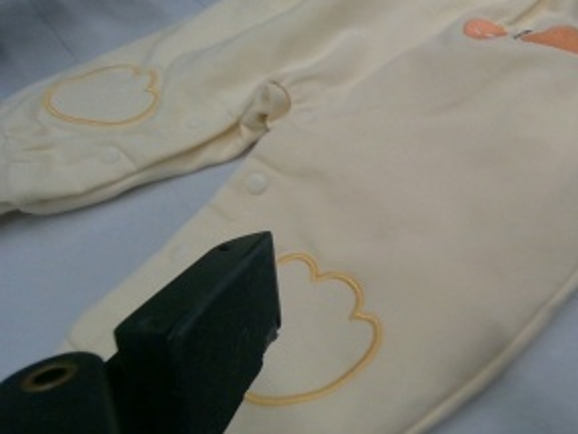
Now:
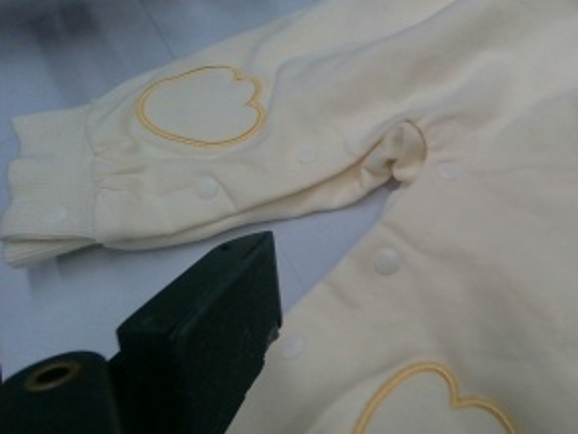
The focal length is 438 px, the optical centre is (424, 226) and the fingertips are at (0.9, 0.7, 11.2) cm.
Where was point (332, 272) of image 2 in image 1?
[213, 197]
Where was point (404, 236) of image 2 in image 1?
[270, 163]
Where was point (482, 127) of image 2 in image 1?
[341, 84]
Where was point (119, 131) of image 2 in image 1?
[27, 120]
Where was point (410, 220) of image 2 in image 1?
[275, 152]
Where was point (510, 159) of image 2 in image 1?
[361, 104]
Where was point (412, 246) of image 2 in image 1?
[277, 170]
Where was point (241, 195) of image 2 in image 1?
[140, 157]
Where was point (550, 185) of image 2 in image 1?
[393, 118]
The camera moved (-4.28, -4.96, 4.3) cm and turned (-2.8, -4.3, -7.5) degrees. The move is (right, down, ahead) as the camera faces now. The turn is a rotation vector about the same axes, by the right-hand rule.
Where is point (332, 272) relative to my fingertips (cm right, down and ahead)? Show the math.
Match in image 1: (213, 197)
Lens distortion: small
With the camera's turn undone = (213, 197) rotated by (2.8, 4.3, 7.5) degrees = (258, 152)
Disparity in y = 152 - 272 = -120 px
Pixels from centre = 152 - 226 = -74 px
Depth = (focal length · move down - pixels from centre · move ahead) / disparity = (438 · (-4.96) - (-74) · 4.3) / (-120) = (-2172.48 - (-318.2)) / (-120) = -1854.28 / (-120) = 15.5 cm
Right of the camera = (x - centre x) · depth / focal length = (332 - 424) · 15.5 / 438 = -3.3 cm
Down from the camera = (y - centre y) · depth / focal length = (272 - 226) · 15.5 / 438 = 1.6 cm
From the fingertips = (right, down, depth) - fingertips = (-3.3, 1.6, 15.5) - (0.9, 0.7, 11.2) = (-4.2, 0.9, 4.3) cm
Would the fingertips close on that exact spot? no
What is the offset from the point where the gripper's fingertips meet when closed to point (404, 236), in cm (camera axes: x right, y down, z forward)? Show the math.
Match in image 1: (270, 163)
Lens distortion: small
With the camera's turn undone = (270, 163) rotated by (2.8, 4.3, 7.5) degrees = (315, 125)
Disparity in y = 125 - 236 = -111 px
Pixels from centre = 125 - 226 = -101 px
Depth = (focal length · move down - pixels from centre · move ahead) / disparity = (438 · (-4.96) - (-101) · 4.3) / (-111) = (-2172.48 - (-434.3)) / (-111) = -1738.18 / (-111) = 15.7 cm
Right of the camera = (x - centre x) · depth / focal length = (404 - 424) · 15.7 / 438 = -0.7 cm
Down from the camera = (y - centre y) · depth / focal length = (236 - 226) · 15.7 / 438 = 0.4 cm
From the fingertips = (right, down, depth) - fingertips = (-0.7, 0.4, 15.7) - (0.9, 0.7, 11.2) = (-1.6, -0.3, 4.5) cm
Would the fingertips close on that exact spot? no
